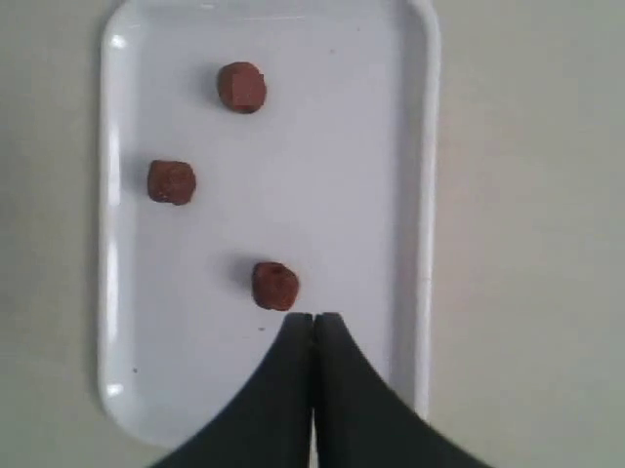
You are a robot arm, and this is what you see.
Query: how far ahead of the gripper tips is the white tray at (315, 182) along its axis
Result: 0.148 metres.
